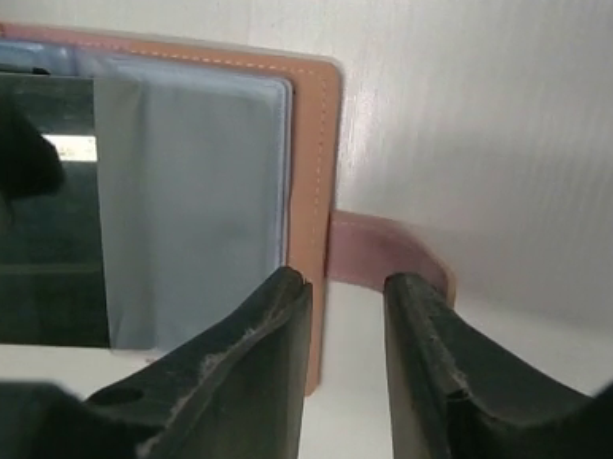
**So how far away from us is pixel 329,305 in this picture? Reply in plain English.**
The depth is 0.190 m.

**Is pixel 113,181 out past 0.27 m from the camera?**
No.

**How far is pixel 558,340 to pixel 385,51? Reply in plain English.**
They're about 0.094 m apart.

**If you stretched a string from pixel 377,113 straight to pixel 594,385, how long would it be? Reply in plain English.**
About 0.100 m.

